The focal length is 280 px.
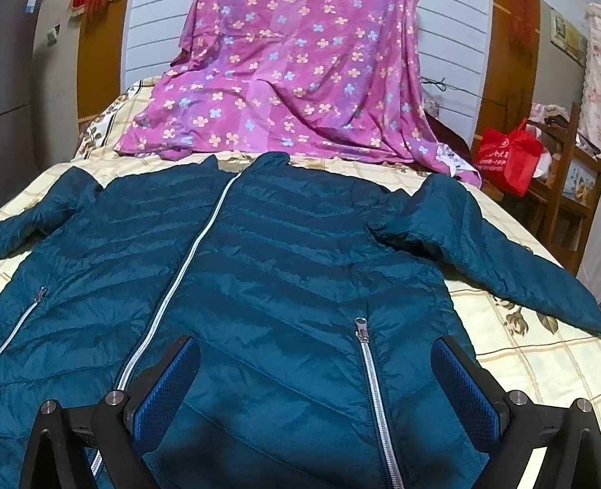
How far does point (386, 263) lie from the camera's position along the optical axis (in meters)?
0.300

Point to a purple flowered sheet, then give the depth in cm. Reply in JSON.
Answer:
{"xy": [291, 59], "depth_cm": 88.2}

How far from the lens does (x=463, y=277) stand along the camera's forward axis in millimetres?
315

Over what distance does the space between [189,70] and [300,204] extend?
0.842 m

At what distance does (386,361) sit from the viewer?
188mm

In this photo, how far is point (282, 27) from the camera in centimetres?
81.8

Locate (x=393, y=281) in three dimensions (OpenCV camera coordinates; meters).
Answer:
(0.096, 0.038, 0.274)

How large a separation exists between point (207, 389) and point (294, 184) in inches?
14.54

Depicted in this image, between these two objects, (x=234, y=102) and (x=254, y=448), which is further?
(x=234, y=102)

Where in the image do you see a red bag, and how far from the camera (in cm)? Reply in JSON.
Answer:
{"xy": [510, 157], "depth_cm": 85.8}

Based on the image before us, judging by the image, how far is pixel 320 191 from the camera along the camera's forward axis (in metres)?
0.455

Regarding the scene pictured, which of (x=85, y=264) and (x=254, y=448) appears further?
(x=85, y=264)

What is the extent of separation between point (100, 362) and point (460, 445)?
26.5 cm

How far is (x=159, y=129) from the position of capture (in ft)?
2.400

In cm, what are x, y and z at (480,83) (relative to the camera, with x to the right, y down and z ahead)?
(84.8, -79.3, 94.6)

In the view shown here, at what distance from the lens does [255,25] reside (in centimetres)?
81.4

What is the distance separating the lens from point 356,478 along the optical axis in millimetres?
112

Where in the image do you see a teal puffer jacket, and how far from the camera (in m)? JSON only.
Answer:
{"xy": [291, 264], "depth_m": 0.282}

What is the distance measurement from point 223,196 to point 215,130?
0.464m

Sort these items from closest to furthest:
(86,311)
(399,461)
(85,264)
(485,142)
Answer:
1. (399,461)
2. (86,311)
3. (85,264)
4. (485,142)
